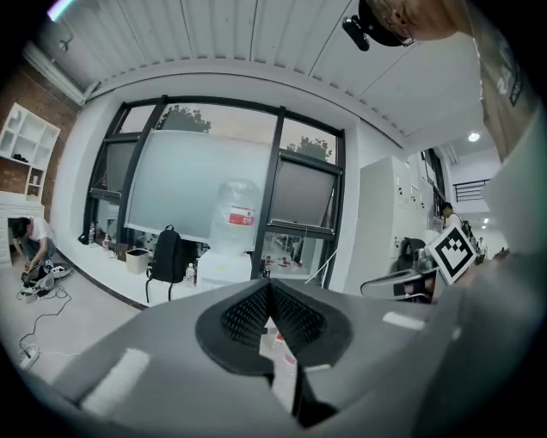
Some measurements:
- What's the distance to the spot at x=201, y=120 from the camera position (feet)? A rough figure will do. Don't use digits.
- four feet
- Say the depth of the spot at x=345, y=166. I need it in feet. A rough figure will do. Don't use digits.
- five feet
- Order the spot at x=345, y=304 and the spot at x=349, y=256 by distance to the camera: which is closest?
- the spot at x=345, y=304
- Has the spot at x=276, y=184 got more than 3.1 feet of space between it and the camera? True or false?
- true
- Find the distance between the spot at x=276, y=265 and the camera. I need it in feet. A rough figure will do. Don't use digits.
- five feet
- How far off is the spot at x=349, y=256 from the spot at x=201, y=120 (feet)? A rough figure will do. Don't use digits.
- eight feet
